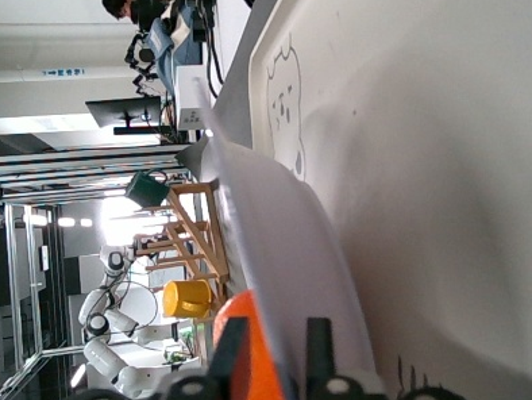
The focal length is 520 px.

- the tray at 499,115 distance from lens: 12.8 cm
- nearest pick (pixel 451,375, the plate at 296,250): pixel 451,375
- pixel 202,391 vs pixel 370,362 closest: pixel 202,391
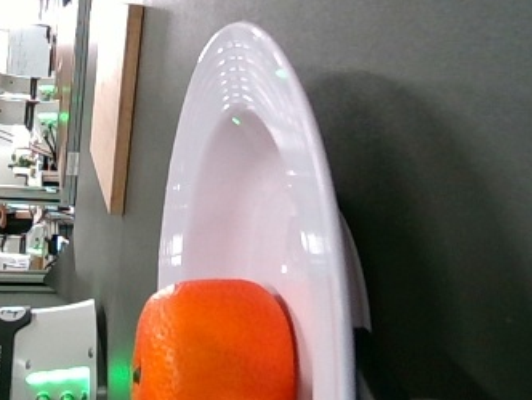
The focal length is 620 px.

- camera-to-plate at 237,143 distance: 26.0 cm
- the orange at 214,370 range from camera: 22.1 cm
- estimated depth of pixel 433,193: 17.6 cm
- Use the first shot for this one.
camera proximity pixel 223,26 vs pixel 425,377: pixel 425,377
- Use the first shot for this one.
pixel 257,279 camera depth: 16.4 cm
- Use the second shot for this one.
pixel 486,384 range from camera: 15.7 cm
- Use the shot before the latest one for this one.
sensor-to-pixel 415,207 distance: 17.8 cm
